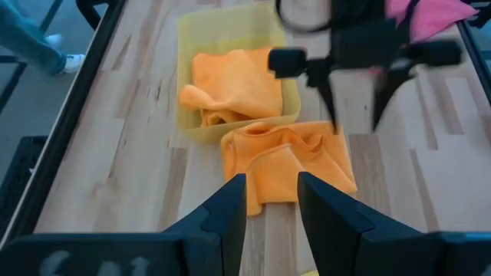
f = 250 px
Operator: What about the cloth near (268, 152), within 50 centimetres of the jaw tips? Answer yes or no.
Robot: yes
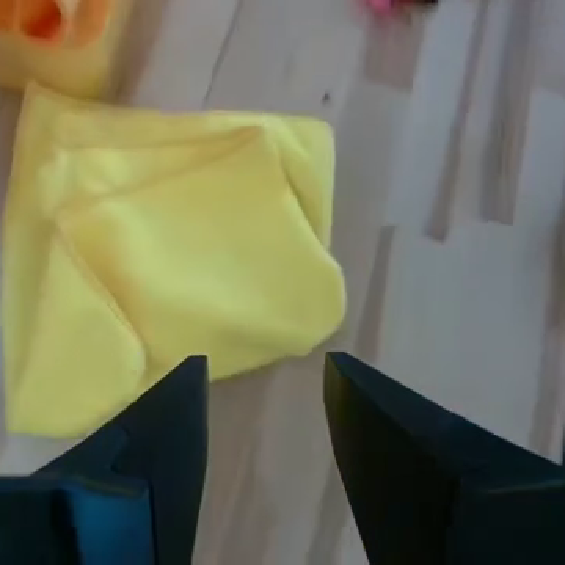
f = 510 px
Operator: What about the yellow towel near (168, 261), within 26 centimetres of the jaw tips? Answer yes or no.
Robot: yes
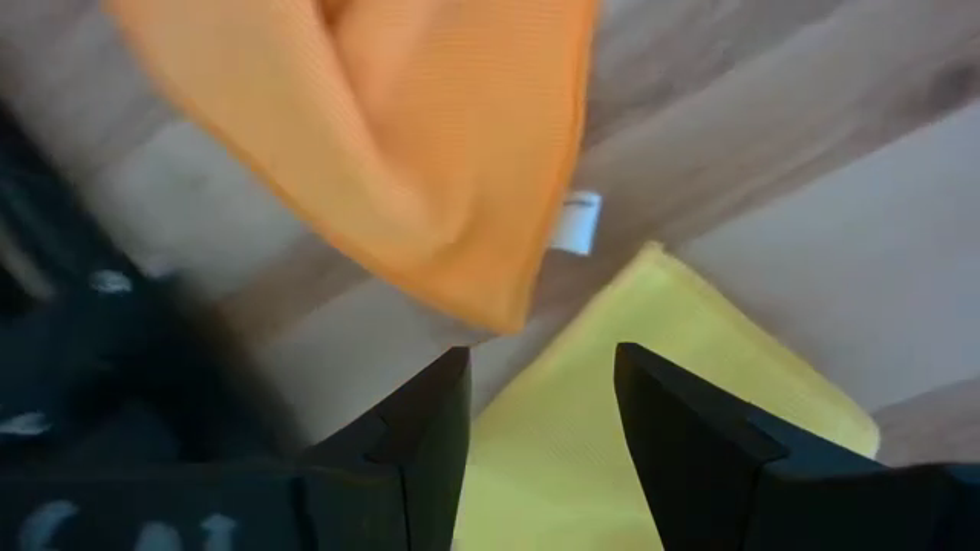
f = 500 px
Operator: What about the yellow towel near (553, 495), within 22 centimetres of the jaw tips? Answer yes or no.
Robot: yes
